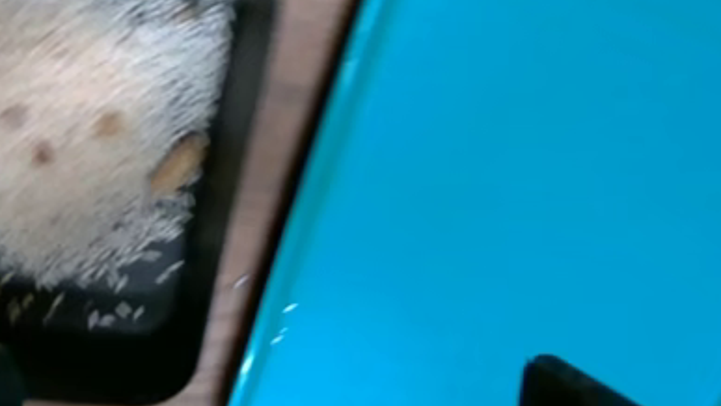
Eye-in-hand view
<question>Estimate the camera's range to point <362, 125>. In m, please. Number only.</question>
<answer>0.260</answer>
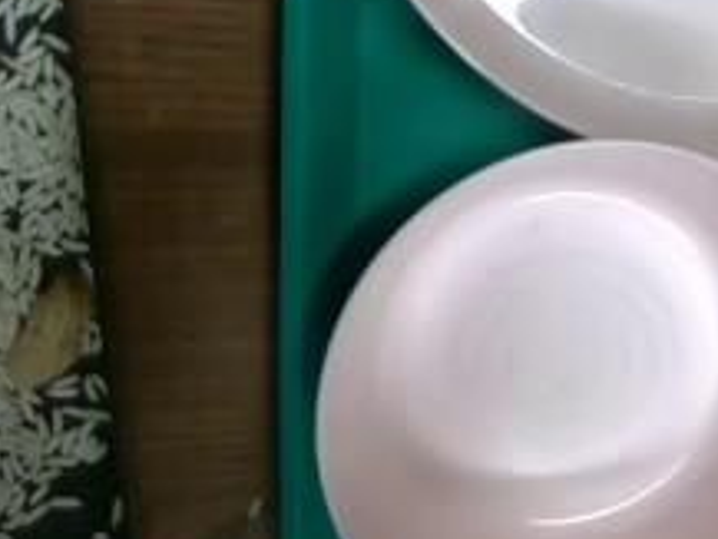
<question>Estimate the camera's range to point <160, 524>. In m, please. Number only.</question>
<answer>0.282</answer>
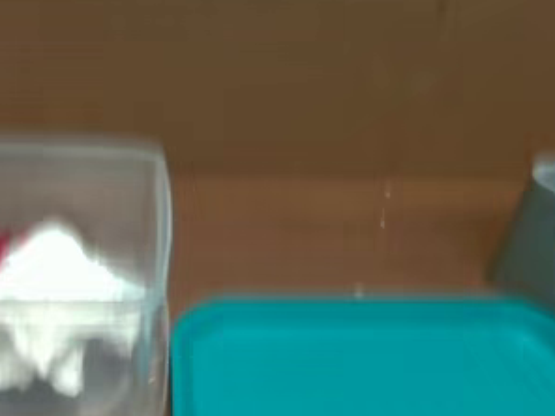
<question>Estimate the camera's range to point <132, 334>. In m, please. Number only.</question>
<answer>0.355</answer>
